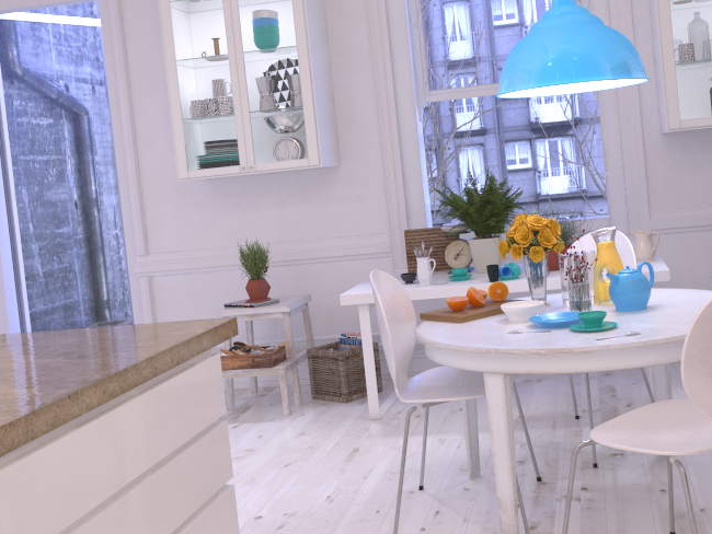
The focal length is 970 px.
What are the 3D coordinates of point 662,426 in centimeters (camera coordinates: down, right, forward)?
(42, 81, 254)

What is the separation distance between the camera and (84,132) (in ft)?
22.2

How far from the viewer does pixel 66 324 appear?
6655mm

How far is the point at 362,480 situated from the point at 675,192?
2.49 meters

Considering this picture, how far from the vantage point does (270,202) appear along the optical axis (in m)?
5.69

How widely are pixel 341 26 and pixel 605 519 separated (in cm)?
333

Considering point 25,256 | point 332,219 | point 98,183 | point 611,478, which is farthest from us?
point 98,183

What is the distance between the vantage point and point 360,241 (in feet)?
18.3

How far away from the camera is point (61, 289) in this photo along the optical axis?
6632 millimetres

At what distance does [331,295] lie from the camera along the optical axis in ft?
18.6

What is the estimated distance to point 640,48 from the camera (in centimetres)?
510

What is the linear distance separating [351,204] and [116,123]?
5.03 feet

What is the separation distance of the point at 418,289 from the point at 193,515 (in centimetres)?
243

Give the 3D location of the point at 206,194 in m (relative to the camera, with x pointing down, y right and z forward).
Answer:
(-0.43, -0.88, 5.77)

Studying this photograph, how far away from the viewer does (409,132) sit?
5.49 meters

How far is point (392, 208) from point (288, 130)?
0.76m

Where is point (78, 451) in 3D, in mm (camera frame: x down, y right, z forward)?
(315, -475, 1726)

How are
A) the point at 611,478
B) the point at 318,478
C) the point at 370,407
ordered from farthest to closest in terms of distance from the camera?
1. the point at 370,407
2. the point at 318,478
3. the point at 611,478

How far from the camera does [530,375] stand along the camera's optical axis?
5.25m

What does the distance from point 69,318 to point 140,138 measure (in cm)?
153

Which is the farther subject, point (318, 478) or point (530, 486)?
point (318, 478)

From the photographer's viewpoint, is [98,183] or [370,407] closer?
[370,407]
